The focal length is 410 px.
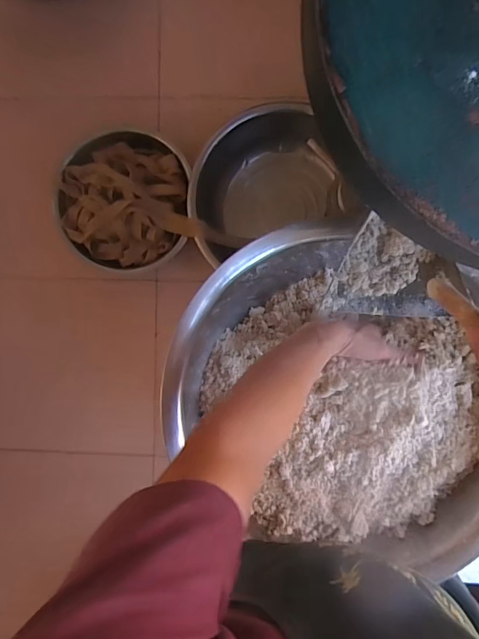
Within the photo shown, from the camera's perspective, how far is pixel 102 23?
1.51 meters

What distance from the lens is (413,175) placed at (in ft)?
0.68

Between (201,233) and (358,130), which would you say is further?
(201,233)

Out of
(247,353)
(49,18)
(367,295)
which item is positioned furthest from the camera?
(49,18)

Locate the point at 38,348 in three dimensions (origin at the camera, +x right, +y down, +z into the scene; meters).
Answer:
(-0.952, 0.136, 1.957)

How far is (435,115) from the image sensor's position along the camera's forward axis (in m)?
0.20

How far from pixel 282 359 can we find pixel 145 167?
96.7cm

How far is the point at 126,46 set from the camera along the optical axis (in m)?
1.57

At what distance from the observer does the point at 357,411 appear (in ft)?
1.83

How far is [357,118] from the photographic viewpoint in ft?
0.67

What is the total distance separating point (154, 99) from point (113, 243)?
48.8cm

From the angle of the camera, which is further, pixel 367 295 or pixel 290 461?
pixel 290 461

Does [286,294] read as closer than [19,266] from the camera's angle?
Yes

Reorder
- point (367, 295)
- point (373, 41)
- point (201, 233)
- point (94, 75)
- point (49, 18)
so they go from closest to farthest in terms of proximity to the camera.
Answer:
point (373, 41), point (367, 295), point (201, 233), point (49, 18), point (94, 75)

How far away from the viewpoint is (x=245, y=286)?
22.68 inches

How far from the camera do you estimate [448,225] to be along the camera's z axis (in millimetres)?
208

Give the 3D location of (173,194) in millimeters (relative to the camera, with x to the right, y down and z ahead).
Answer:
(-198, -375, 1243)

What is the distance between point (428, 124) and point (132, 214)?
1128mm

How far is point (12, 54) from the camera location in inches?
55.37

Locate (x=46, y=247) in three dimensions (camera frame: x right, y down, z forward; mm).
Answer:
(-785, -294, 1680)

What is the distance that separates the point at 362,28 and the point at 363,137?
5.0 centimetres

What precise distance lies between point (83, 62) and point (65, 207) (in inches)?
26.74

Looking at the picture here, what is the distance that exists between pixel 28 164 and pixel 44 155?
7.8 centimetres
